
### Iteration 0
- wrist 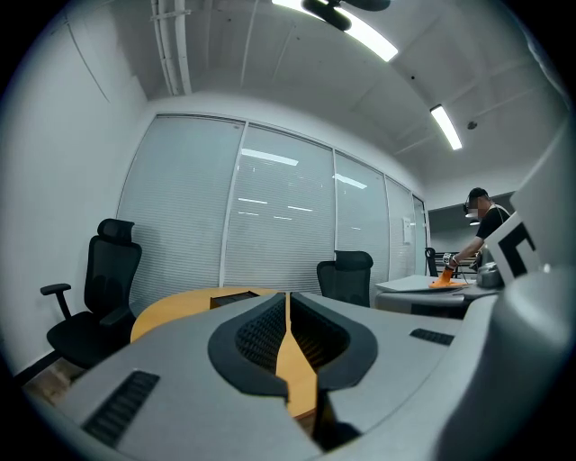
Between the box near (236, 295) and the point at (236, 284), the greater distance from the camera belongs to the point at (236, 284).

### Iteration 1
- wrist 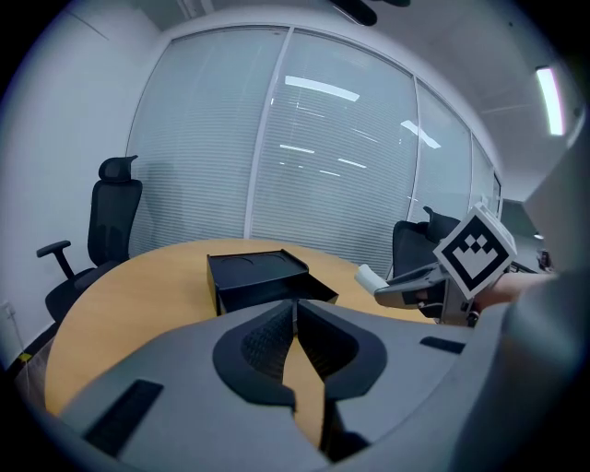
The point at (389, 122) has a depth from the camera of sixty-nine centimetres.
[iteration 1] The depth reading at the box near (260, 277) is thirty centimetres.
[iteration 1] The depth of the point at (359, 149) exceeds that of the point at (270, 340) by sixty-six centimetres.
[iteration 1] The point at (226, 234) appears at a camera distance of seventy-eight centimetres.
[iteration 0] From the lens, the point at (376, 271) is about one hundred sixty-four centimetres away.
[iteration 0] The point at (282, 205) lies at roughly one hundred twenty-six centimetres from the camera.
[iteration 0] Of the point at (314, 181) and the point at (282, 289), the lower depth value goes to the point at (282, 289).
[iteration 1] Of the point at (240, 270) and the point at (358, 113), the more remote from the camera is the point at (358, 113).
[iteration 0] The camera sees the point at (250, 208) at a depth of one hundred fifteen centimetres.
